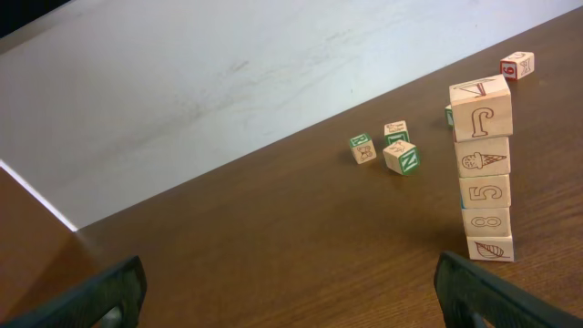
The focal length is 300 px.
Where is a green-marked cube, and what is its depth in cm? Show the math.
Location: (395, 128)
Edges: (384, 135), (407, 130)
Apparent size = √((407 − 384)² + (135 − 130)²) = 24 px
True size ≈ 3.1 cm
Depth = focal length × true size / apparent size = 300 × 3.1 / 24 = 38.8 cm
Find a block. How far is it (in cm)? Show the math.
Location: (480, 96)
Edges: (477, 80), (486, 137)
Apparent size = √((486 − 477)² + (137 − 80)²) = 58 px
True size ≈ 3.7 cm
Depth = focal length × true size / apparent size = 300 × 3.7 / 58 = 19.1 cm
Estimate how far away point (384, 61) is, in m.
0.582
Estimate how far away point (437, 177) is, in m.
0.353
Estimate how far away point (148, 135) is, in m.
0.600
